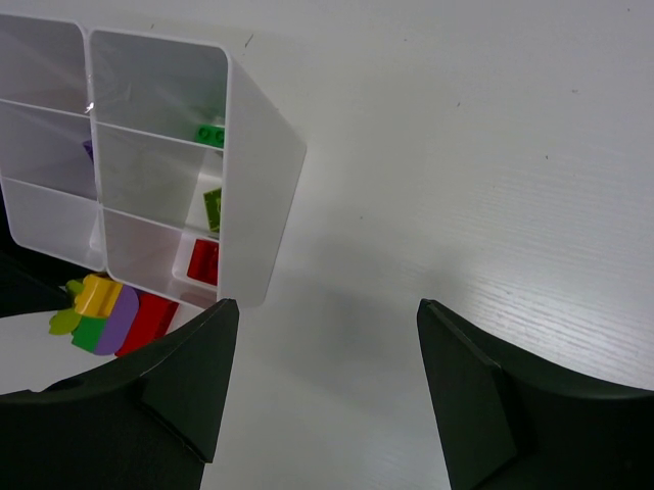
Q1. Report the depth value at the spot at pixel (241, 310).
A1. Roughly 327 mm from the viewpoint.

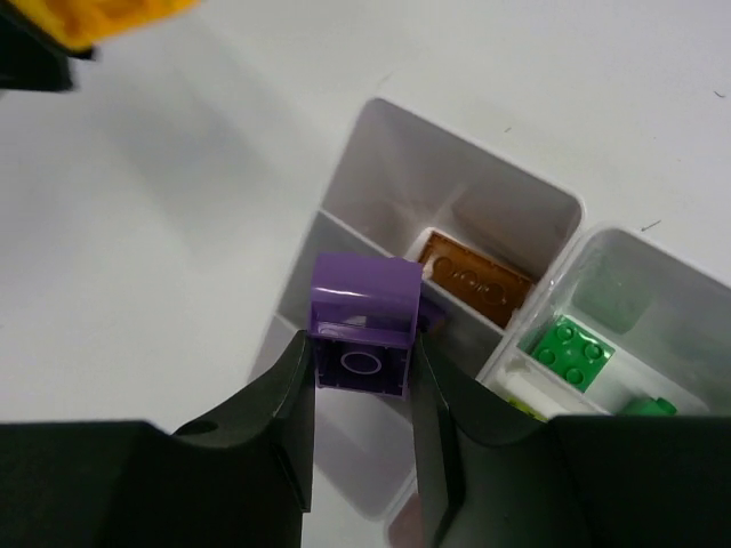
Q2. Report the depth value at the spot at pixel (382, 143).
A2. Roughly 193 mm from the viewpoint.

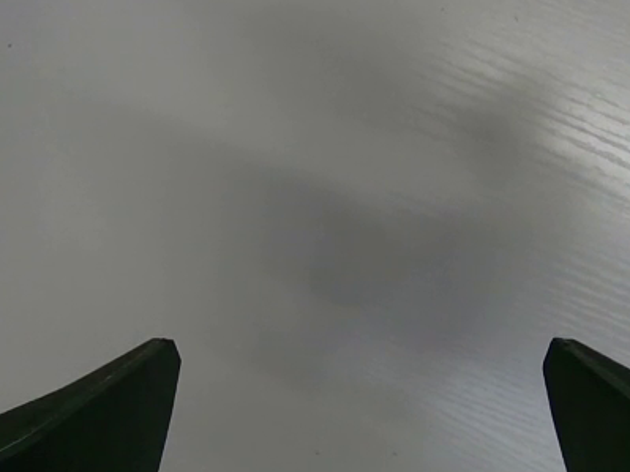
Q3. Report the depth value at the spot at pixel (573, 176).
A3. Roughly 227 mm from the viewpoint.

